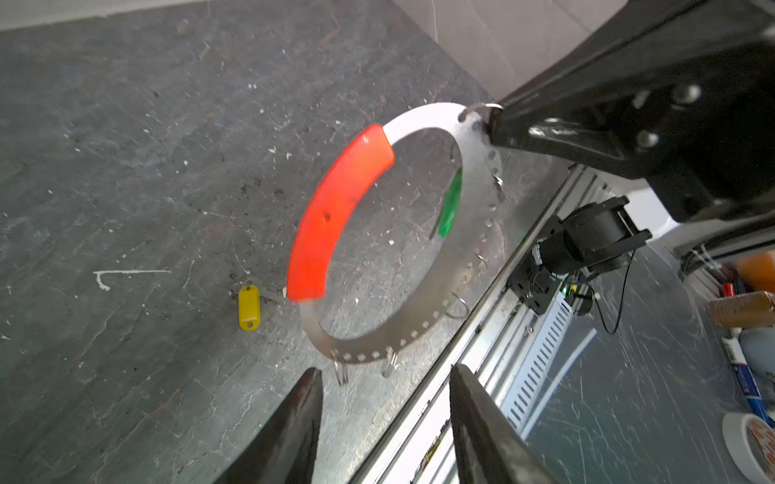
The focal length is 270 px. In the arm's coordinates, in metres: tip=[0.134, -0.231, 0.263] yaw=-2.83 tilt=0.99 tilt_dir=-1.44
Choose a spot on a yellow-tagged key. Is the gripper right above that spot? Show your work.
Yellow-tagged key: at (248, 293)
Going straight down, the gripper lands at: (323, 388)
Offset right in the image ~ -0.097 m
Offset up in the image ~ 0.093 m
Image right, in the arm's axes = (cos(yaw), sin(yaw)) = (cos(-2.83), sin(-2.83)) = (-0.952, -0.307)
Image up, in the arm's axes = (-sin(yaw), cos(yaw)) = (0.307, -0.952)
Move = offset right * image right + offset up * image up = -0.097 * (-0.952, -0.307) + 0.093 * (0.307, -0.952) = (0.121, -0.059) m
New position = tip + move = (0.134, -0.231) + (0.121, -0.059) = (0.255, -0.290) m
Length of the move = sqrt(0.121**2 + (-0.059)**2) = 0.135 m
Lined up (within 0.02 m)? 0.135 >= 0.02, so no
